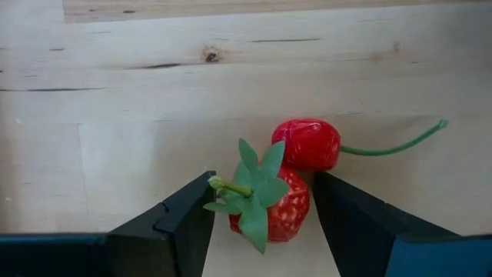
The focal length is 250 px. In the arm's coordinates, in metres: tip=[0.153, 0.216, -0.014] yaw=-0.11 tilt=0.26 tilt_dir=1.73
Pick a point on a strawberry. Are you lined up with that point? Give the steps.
Strawberry: pixel (270, 209)
Spot straight below the gripper: (270, 184)
Offset right in the picture: about -0.001 m
Offset up in the picture: about -0.004 m
Picture right, in the arm's axes = (cos(yaw), sin(yaw)) = (cos(-0.11), sin(-0.11)) = (0.994, -0.110)
Picture up, in the arm's axes = (-sin(yaw), cos(yaw)) = (0.110, 0.994)
Move = offset right * picture right + offset up * picture up = -0.001 * (0.994, -0.110) + (-0.004) * (0.110, 0.994) = (-0.001, -0.004) m
Target = tip + move = (0.153, 0.216) + (-0.001, -0.004) = (0.152, 0.212) m
Distance to move = sqrt((-0.001)^2 + (-0.004)^2) = 0.004 m
Lined up (within 0.02 m)? 0.004 < 0.02, so yes
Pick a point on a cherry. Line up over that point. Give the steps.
Cherry: pixel (308, 144)
Spot straight below the gripper: (270, 184)
Offset right in the picture: about 0.013 m
Offset up in the picture: about 0.020 m
Picture right, in the arm's axes = (cos(yaw), sin(yaw)) = (cos(-0.11), sin(-0.11)) = (0.994, -0.110)
Picture up, in the arm's axes = (-sin(yaw), cos(yaw)) = (0.110, 0.994)
Move = offset right * picture right + offset up * picture up = 0.013 * (0.994, -0.110) + 0.020 * (0.110, 0.994) = (0.015, 0.018) m
Target = tip + move = (0.153, 0.216) + (0.015, 0.018) = (0.168, 0.234) m
Distance to move = sqrt(0.015^2 + 0.018^2) = 0.023 m
Lined up before the move (within 0.02 m)? 0.023 >= 0.02, so no
